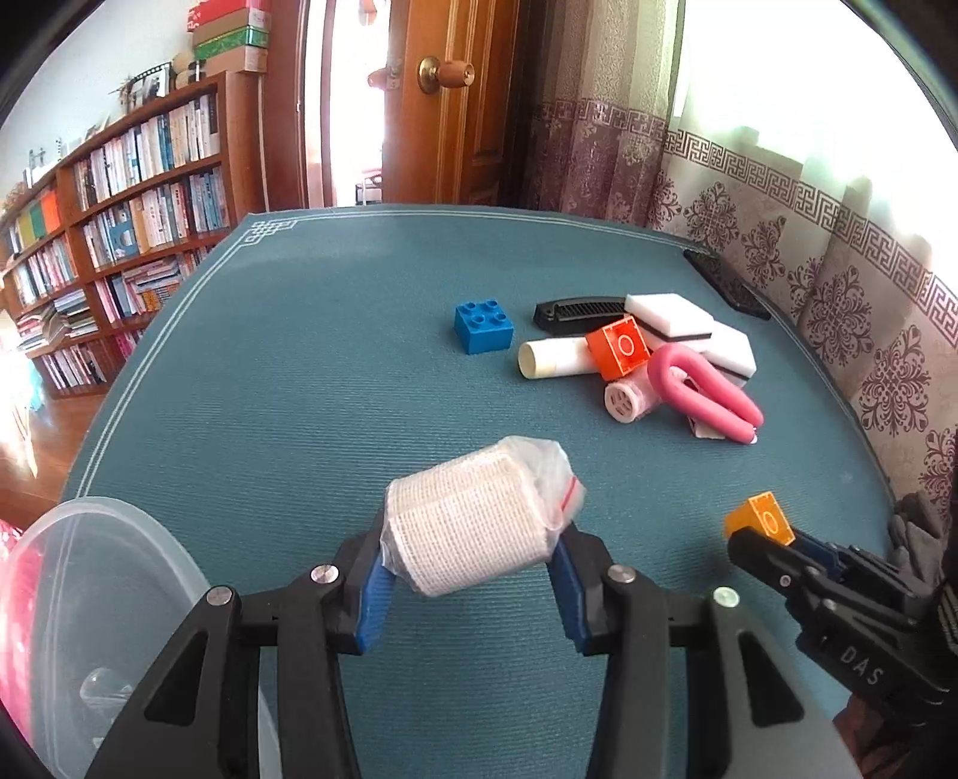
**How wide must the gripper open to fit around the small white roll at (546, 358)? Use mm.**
24 millimetres

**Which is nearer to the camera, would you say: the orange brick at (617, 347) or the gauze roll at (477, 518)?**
the gauze roll

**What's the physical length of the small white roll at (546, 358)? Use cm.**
4.7 centimetres

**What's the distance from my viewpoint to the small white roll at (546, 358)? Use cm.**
21.8 centimetres

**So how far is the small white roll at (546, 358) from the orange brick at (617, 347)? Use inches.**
1.8 inches

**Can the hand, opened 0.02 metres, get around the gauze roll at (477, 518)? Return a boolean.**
false

